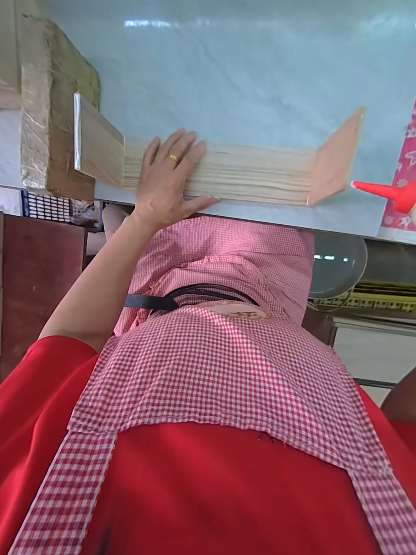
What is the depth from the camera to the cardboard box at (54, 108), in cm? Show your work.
Edges: (56, 24), (56, 196)
Real span across the view ≈ 27.0 cm
Apparent span = 196 - 24 = 172 px
Focal length ≈ 210 px
Depth = focal length × real span / apparent span = 210 × 27.0 / 172 = 33.0 cm
